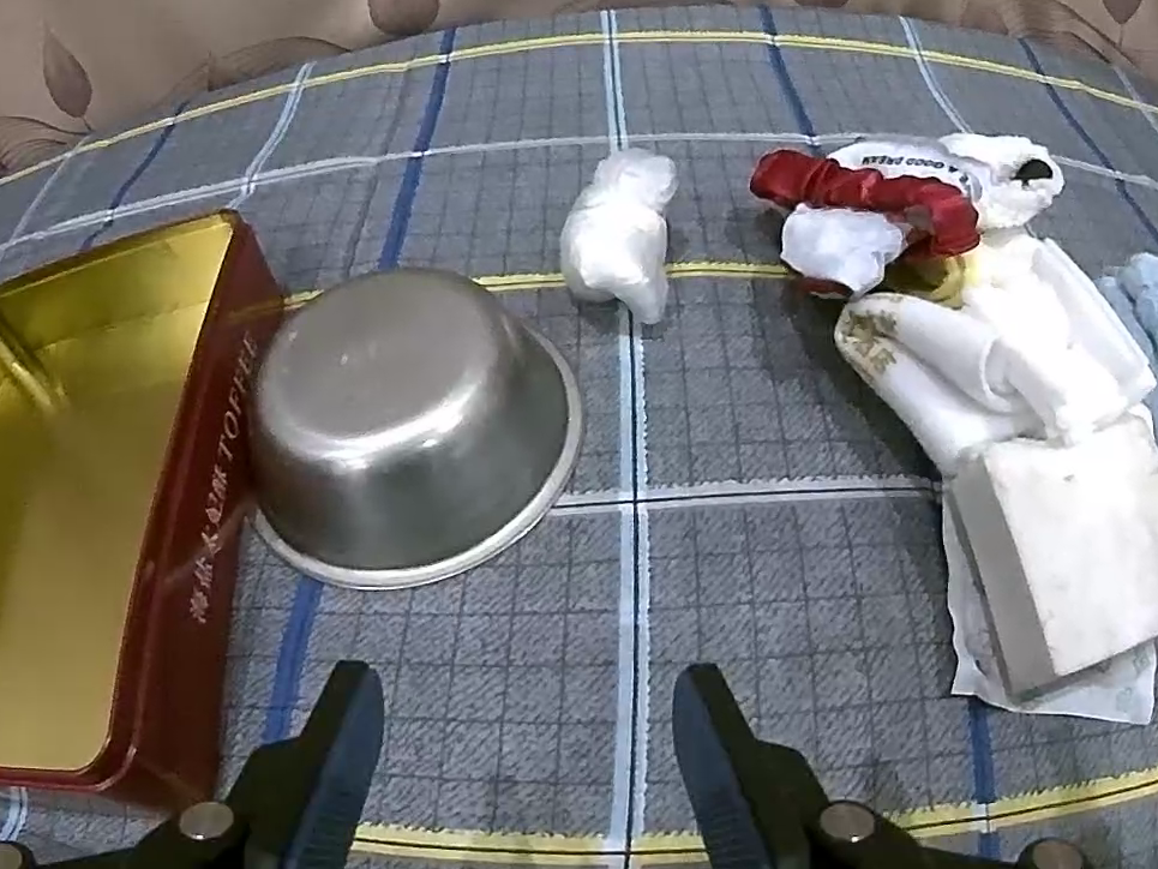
For the white foam block located at [1080, 538], the stationary target, which direction must the steel bowl located at [414, 424] be moved horizontally in the image? Answer: right
For grasp planning: is the width of the steel bowl located at [414, 424] less than 20 centimeters? Answer: yep
